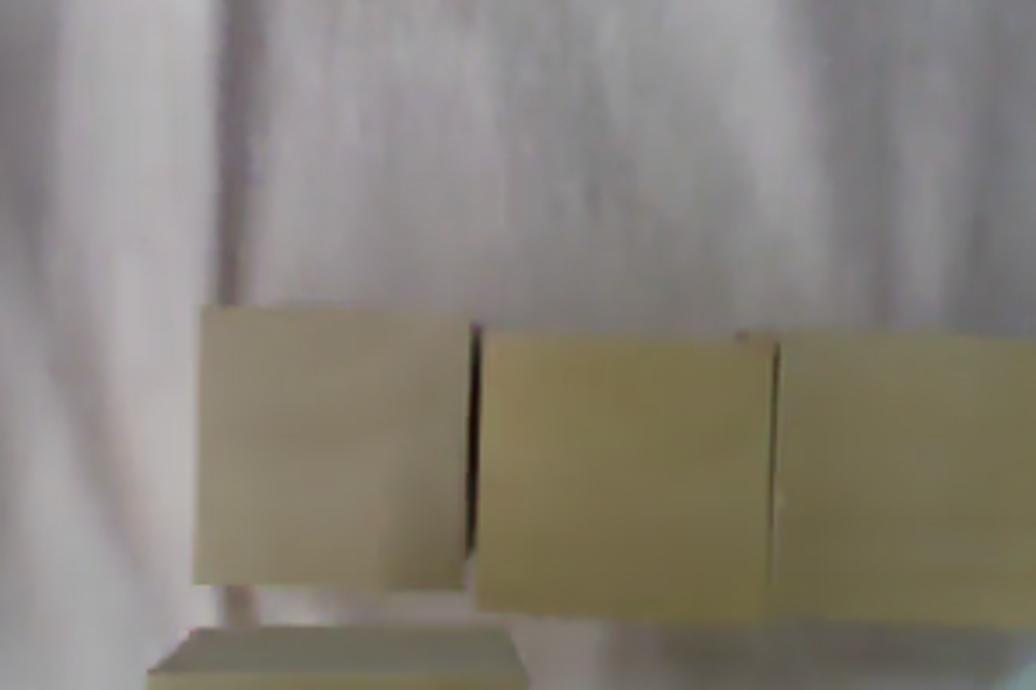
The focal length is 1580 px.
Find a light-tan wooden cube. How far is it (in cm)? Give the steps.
Location: (929, 422)
Edges: (923, 622), (933, 338)
Size in the image = √((933 - 923)² + (622 - 338)²) = 284 px
Actual size ≈ 5.9 cm
Distance = focal length · actual size / size in the image = 1580 · 5.9 / 284 = 32.8 cm
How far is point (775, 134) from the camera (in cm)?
38.6
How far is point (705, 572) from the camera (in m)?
0.330
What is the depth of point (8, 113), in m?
0.397
